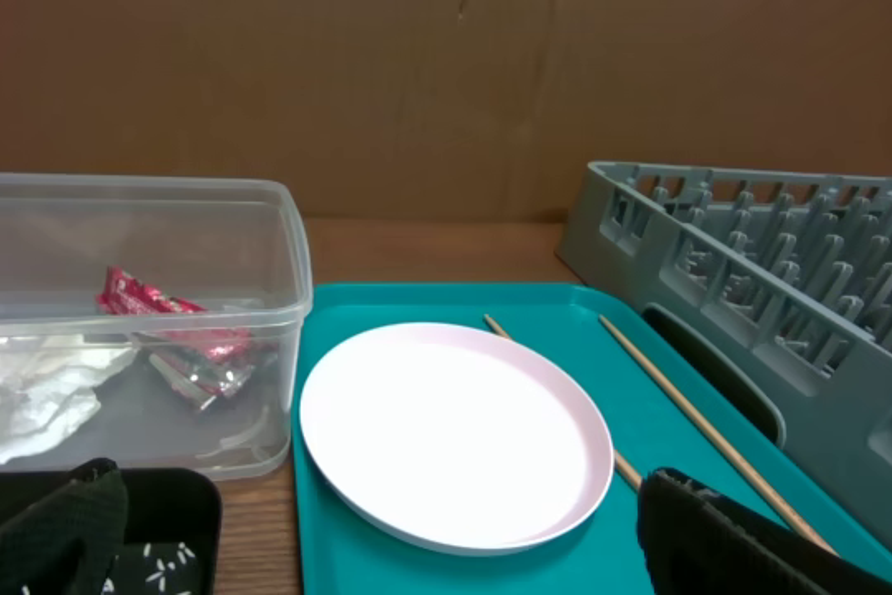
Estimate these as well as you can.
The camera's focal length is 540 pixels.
How far is the teal tray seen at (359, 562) displaced vertically from the end effector's aim, in the end effector frame (inches)? Positive means down.
Answer: 6.0
How far forward of the tool tip is the teal tray, along the tool axis (inches)?
Answer: 4.1
Is the gripper currently to the right of the teal tray, so that it must move left? Answer yes or no.
Answer: yes
